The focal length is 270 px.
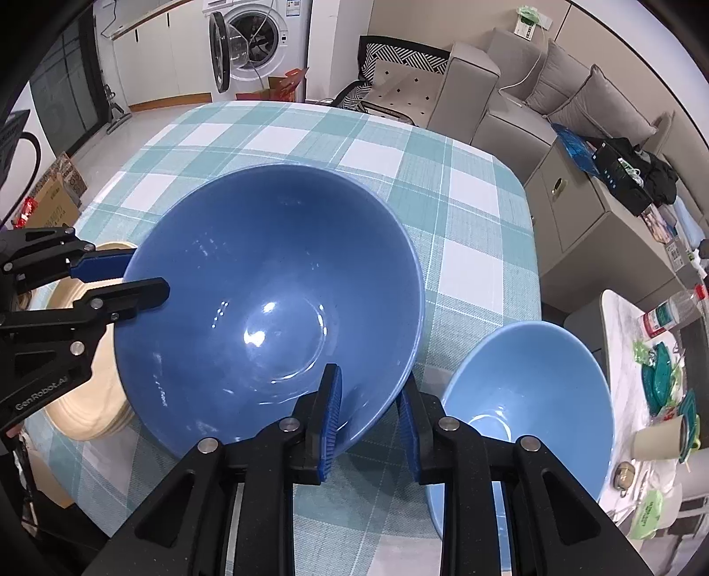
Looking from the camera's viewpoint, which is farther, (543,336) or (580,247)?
(580,247)

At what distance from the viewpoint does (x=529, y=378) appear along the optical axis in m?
0.18

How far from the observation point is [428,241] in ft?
0.92

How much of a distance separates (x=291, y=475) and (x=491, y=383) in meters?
0.16

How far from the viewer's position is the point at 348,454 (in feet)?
0.61

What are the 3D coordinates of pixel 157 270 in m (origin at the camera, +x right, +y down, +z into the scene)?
(-0.130, -0.022, 0.129)

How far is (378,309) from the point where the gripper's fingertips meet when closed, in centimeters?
4.1

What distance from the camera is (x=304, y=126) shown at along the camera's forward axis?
35.4cm

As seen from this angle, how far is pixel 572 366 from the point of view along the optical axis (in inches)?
6.32

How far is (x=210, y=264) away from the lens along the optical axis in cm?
16.1

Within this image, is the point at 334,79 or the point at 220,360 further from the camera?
the point at 334,79

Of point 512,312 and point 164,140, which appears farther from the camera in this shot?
point 164,140

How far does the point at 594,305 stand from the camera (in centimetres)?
44.1

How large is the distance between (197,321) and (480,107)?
1.08m

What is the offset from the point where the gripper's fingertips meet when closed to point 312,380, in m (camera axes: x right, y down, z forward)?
(-0.037, 0.011, 0.040)

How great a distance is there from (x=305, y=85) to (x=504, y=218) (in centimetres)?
135.6

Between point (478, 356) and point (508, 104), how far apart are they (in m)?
1.27

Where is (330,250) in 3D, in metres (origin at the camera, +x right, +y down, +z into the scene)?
(-0.024, -0.036, 0.171)

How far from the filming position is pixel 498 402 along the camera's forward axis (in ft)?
0.63

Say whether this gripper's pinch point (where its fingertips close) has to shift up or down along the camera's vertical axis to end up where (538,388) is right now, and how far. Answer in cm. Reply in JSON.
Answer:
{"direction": "down", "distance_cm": 2.9}

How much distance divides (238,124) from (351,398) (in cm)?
46.6

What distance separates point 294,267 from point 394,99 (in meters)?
1.73

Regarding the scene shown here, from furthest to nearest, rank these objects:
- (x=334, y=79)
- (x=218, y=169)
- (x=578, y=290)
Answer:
1. (x=334, y=79)
2. (x=578, y=290)
3. (x=218, y=169)

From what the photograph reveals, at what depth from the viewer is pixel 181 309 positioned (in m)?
0.15

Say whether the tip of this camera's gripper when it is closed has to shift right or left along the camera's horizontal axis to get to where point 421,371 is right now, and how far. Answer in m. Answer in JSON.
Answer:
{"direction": "right", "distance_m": 0.044}

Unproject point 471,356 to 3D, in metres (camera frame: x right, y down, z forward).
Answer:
(0.056, 0.027, 0.137)

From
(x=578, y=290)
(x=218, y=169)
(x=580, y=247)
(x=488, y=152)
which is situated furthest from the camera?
(x=488, y=152)
